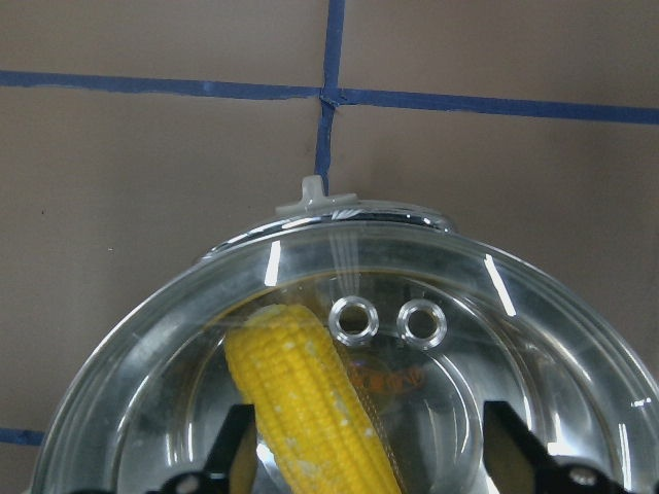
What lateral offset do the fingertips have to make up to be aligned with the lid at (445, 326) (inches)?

1.9 inches to the right.

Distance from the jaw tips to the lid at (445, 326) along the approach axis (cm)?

About 9.3 centimeters.

